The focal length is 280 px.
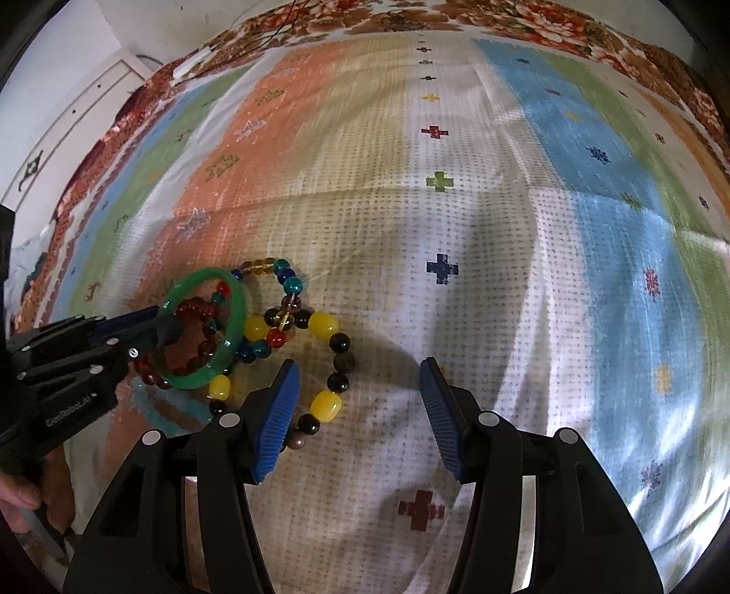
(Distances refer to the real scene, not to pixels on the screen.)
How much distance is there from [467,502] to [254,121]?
0.358 meters

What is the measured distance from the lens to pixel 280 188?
18.2 cm

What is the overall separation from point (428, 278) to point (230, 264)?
0.121 metres

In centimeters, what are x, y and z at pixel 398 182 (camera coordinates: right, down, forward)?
(2.1, -7.2, 16.1)

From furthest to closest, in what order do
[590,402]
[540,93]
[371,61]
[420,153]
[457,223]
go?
[371,61], [540,93], [420,153], [457,223], [590,402]

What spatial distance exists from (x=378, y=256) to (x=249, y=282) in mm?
76

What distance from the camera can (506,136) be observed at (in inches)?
6.47

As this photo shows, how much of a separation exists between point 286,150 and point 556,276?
8.39 inches

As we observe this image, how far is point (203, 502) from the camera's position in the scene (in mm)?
43

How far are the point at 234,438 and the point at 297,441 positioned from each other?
0.050 meters

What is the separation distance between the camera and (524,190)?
14.1 centimetres

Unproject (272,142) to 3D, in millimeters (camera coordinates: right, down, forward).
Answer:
(-83, -141, 214)

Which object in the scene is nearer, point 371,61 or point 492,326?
point 492,326

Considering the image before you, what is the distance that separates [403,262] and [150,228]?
9.44 inches

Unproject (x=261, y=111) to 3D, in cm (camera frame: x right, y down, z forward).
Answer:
(-11.8, -21.5, 25.2)

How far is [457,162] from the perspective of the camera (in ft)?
0.523

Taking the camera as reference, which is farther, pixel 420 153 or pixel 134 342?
pixel 420 153

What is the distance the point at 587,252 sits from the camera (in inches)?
4.66

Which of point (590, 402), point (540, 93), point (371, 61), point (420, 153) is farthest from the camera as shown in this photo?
point (371, 61)

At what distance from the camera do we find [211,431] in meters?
0.067

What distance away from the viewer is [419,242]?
141mm

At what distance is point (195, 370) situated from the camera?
13.1cm

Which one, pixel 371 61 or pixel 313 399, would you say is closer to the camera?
pixel 313 399
